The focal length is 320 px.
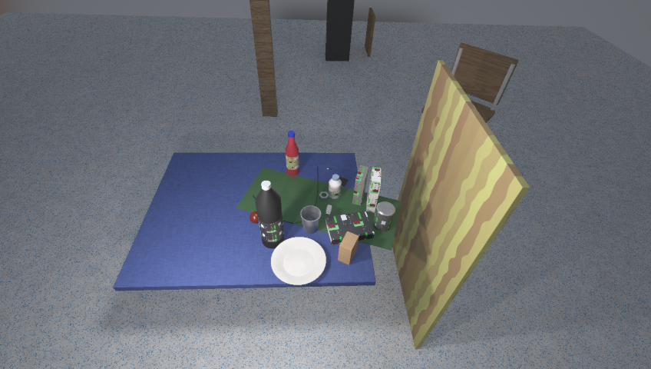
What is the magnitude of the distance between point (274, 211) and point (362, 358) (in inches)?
39.65

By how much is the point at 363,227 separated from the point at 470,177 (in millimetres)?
439

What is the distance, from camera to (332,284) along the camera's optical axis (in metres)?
1.169

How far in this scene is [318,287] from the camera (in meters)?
1.892

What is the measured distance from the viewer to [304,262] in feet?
3.976

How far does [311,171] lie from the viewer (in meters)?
1.573

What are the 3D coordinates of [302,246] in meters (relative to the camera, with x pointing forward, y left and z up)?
(1.257, 0.091, -0.240)

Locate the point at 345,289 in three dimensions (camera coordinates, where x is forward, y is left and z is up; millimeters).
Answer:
(1892, -114, -612)

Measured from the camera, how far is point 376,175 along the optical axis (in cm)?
130.4

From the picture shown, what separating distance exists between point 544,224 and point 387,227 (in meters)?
1.636

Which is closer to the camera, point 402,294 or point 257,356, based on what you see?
point 257,356

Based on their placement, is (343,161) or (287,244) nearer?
(287,244)

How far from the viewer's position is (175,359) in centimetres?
159.7

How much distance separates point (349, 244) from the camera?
1167mm

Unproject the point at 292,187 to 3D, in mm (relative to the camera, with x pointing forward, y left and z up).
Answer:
(1489, 150, -16)

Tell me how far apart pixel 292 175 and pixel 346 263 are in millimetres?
525

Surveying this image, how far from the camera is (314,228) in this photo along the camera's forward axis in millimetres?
1284

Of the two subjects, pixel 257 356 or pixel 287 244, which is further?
pixel 257 356

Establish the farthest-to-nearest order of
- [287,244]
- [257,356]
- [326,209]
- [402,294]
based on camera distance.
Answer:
[402,294] > [257,356] > [326,209] > [287,244]

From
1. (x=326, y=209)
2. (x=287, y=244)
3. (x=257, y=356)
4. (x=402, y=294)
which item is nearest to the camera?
(x=287, y=244)

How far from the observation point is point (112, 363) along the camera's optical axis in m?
1.574

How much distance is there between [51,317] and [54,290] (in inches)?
6.57

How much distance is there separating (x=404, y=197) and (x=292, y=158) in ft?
2.411
